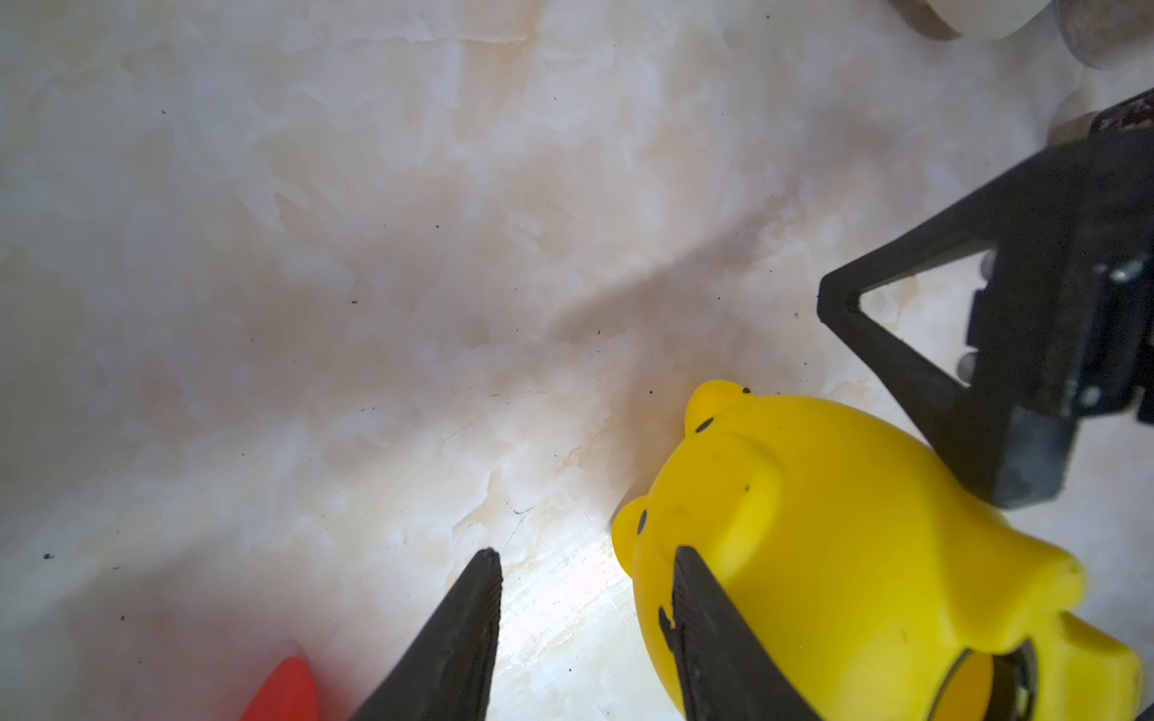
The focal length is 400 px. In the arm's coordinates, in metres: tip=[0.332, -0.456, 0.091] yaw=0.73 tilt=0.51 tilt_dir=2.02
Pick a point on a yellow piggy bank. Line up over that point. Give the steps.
Yellow piggy bank: at (899, 602)
Spot straight below the gripper: (552, 479)
Offset right in the image ≈ 0.064 m
Offset up in the image ≈ 0.000 m
Image right, in the arm's axes = (cos(yaw), sin(yaw)) = (cos(0.73), sin(0.73)) = (0.745, 0.667)
Image up, in the arm's axes = (-sin(yaw), cos(yaw)) = (-0.667, 0.745)
Move = offset right × image right + offset up × image up = 0.064 × (0.745, 0.667) + 0.000 × (-0.667, 0.745) = (0.048, 0.043) m
New position = tip + move = (0.332, -0.456) + (0.048, 0.043) = (0.380, -0.413) m
Distance to move = √(0.048² + 0.043²) = 0.064 m
Lined up already (within 0.02 m)? 0.064 ≥ 0.02, so no
